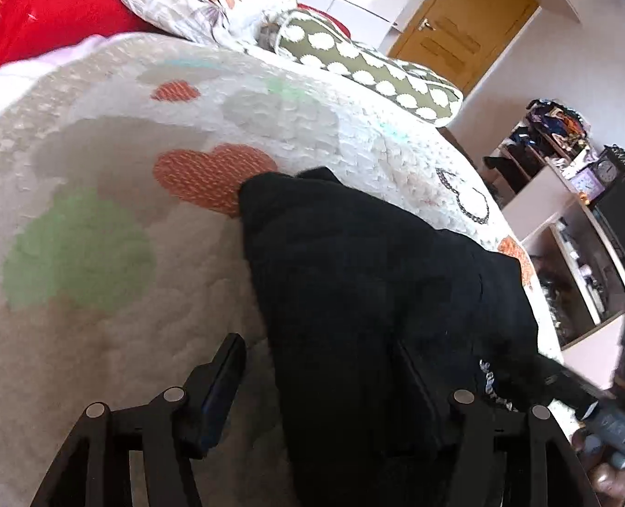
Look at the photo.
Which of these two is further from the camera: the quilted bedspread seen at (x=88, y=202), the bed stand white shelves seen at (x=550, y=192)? The bed stand white shelves.
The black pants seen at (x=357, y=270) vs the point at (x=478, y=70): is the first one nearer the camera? Yes.
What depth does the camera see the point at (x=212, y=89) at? 24.5 cm.
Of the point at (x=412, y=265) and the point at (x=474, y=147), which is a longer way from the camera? The point at (x=474, y=147).
